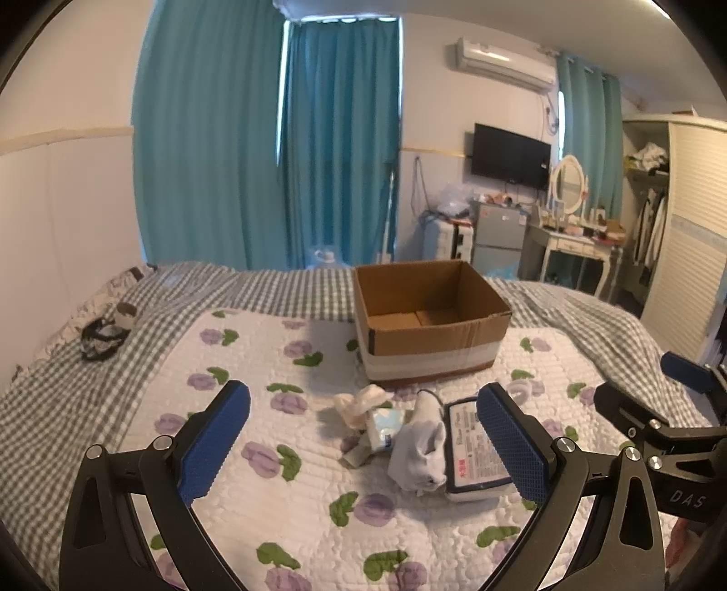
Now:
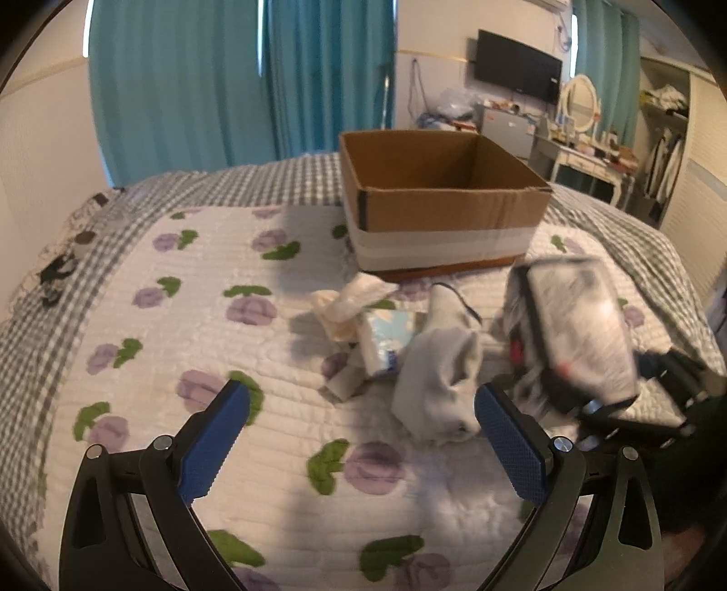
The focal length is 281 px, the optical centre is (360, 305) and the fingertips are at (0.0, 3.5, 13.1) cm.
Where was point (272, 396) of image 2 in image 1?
[306, 462]
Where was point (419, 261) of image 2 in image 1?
[410, 373]
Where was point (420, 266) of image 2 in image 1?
[411, 376]
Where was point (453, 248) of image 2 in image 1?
[435, 363]
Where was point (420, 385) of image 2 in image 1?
[405, 454]
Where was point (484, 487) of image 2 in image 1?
[451, 524]
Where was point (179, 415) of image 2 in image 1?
[246, 470]
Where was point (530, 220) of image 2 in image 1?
[495, 337]
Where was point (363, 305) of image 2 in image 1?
[372, 406]
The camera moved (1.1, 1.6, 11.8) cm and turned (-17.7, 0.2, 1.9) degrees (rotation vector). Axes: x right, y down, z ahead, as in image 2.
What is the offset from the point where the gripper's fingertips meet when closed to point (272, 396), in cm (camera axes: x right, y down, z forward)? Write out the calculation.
Same point in image 1: (306, 462)
Lens distortion: noticeable, but triangulation still works here
With the camera's turn undone = (306, 462) rotated by (17.7, -0.2, -1.9) degrees = (314, 364)
Disparity in x = 314 − 272 = 42 px
Pixels from centre = 314 − 360 = -46 px
Depth = (focal length × move right − pixels from centre × move ahead) ÷ disparity = (281 × 1.1 − (-46) × 11.8) ÷ 42 = (309.1 − (-542.8)) ÷ 42 = 851.9 ÷ 42 = 20.3 cm
Right of the camera ≈ -6.8 cm
Down from the camera ≈ 7.0 cm
Offset = (right, down, depth) − fingertips = (-6.8, 7.0, 20.3) − (0.0, 3.5, 13.1) = (-6.8, 3.5, 7.2) cm
Would the fingertips close on that exact spot? no
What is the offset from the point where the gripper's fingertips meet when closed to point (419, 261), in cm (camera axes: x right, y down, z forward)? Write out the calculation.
Same point in image 1: (410, 373)
Lens distortion: too large to triangulate
Depth by eye ≈ 27.0 cm
Right of the camera ≈ 5.8 cm
Down from the camera ≈ -4.4 cm
Offset = (right, down, depth) − fingertips = (5.8, -4.4, 27.0) − (0.0, 3.5, 13.1) = (5.8, -7.9, 13.9) cm
Would the fingertips close on that exact spot? no
